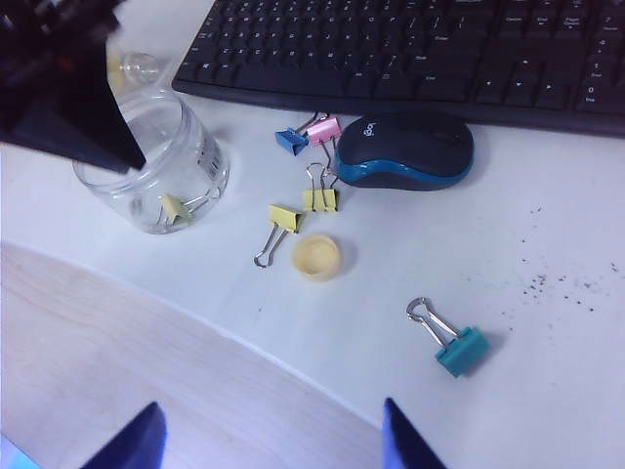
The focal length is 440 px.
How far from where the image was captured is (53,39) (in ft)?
0.769

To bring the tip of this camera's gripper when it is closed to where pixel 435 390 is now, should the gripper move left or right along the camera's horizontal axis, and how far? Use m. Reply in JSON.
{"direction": "right", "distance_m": 0.073}

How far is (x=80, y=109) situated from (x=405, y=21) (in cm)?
25.5

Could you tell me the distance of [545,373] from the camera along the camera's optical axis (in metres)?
0.234

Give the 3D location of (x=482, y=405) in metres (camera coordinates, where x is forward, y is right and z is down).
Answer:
(0.235, 0.087, 0.091)

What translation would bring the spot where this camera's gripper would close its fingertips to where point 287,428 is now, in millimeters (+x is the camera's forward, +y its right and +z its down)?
(223, -13, 103)

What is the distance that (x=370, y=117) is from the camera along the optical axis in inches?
12.34

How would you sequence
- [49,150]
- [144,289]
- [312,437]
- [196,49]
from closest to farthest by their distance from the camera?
[49,150], [312,437], [144,289], [196,49]

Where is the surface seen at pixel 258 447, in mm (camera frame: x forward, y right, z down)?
(318, -43, 153)

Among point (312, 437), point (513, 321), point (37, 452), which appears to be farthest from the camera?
point (37, 452)

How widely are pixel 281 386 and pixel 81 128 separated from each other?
0.222m

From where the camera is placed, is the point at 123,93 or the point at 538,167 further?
the point at 123,93

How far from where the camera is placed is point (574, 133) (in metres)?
0.298

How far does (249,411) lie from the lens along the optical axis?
334mm

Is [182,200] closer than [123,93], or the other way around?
[182,200]

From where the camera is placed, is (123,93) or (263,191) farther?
(123,93)

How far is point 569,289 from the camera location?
0.251m

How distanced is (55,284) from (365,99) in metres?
0.368

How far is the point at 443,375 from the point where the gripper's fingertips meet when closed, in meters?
0.177

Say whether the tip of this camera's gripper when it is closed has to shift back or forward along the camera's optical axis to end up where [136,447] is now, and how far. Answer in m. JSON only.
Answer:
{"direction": "back", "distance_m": 0.017}

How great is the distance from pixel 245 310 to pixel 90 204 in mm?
213

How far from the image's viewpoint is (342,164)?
31.6 cm

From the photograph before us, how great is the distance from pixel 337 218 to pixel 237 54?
0.686 ft

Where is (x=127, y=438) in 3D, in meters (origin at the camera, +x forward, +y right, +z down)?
(0.081, -0.035, 0.037)

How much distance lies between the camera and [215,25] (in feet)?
1.495

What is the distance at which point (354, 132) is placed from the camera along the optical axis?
1.031 feet

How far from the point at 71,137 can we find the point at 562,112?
30.9 centimetres
